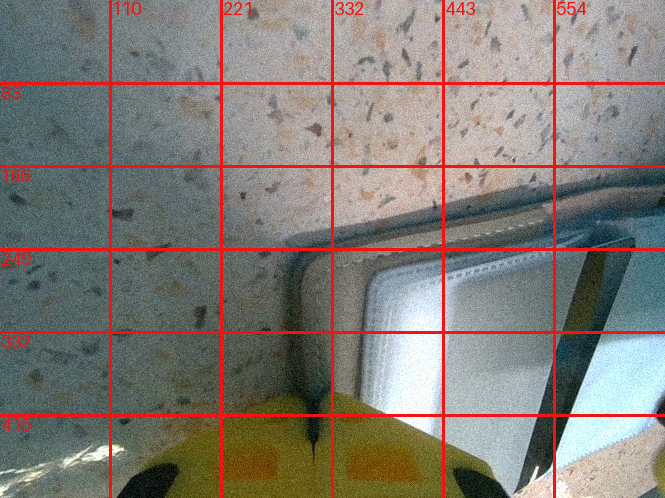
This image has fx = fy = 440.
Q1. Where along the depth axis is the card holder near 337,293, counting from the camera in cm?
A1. From where the picture was taken, the card holder near 337,293 is about 8.0 cm away.

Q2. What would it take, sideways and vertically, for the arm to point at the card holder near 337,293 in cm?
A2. To center the card holder near 337,293 on the tool axis, the gripper moves 0.4 cm to the right and 3.1 cm up.

